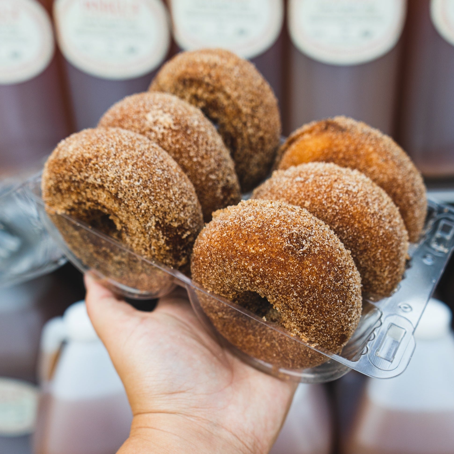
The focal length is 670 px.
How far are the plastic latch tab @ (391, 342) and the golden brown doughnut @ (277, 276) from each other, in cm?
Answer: About 6.9cm
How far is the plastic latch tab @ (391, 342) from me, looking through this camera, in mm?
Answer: About 324mm
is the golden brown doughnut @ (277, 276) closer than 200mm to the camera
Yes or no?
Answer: No
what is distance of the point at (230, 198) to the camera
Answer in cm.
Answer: About 36.9cm
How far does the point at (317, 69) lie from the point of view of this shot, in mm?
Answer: About 454mm
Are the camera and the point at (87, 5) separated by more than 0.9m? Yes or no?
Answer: No
